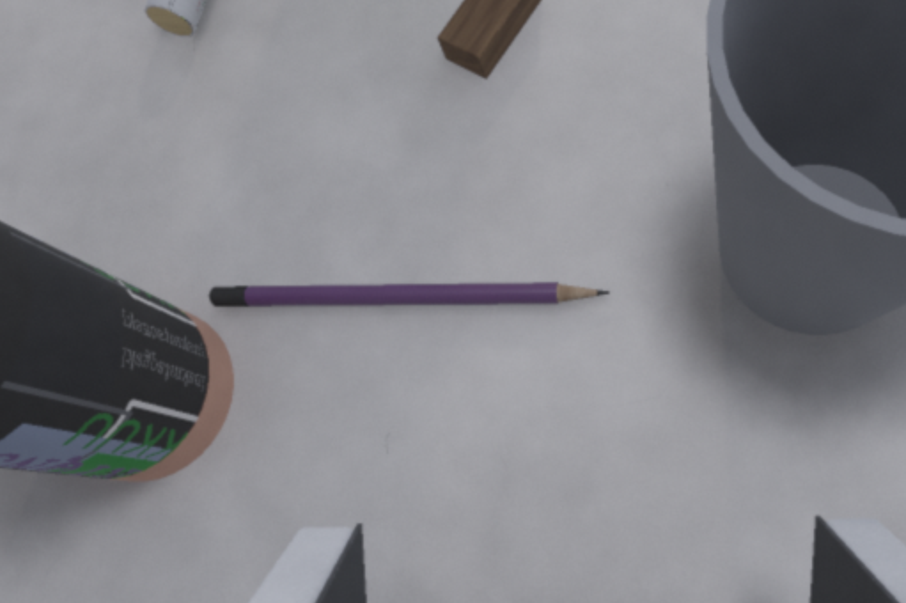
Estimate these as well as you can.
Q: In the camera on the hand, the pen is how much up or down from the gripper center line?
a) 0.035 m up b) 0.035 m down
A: a)
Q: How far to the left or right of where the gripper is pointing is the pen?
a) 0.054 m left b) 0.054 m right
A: a)
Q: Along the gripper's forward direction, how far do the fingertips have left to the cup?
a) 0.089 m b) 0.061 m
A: a)
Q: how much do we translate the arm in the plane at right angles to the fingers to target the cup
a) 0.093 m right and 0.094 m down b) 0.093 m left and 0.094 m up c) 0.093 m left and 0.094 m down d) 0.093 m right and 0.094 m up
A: d)
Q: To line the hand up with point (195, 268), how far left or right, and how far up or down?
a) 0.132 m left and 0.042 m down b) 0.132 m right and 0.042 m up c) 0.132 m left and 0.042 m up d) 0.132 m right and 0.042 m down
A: c)
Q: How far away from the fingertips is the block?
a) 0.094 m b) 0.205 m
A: b)
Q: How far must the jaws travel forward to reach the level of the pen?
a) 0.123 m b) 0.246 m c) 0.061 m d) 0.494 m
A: a)
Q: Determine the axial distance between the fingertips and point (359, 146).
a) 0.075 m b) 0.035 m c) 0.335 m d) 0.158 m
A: d)
